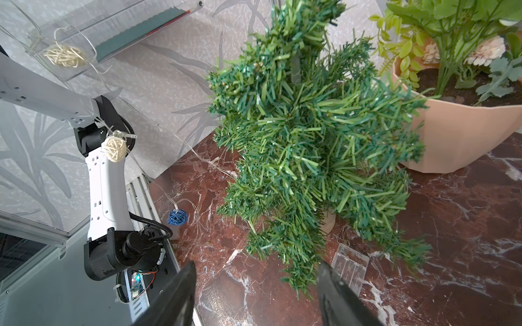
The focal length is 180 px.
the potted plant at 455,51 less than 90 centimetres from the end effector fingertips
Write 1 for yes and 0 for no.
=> 1
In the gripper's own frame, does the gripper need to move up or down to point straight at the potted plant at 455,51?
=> up
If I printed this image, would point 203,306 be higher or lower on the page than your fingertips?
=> lower
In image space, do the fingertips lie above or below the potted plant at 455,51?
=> below
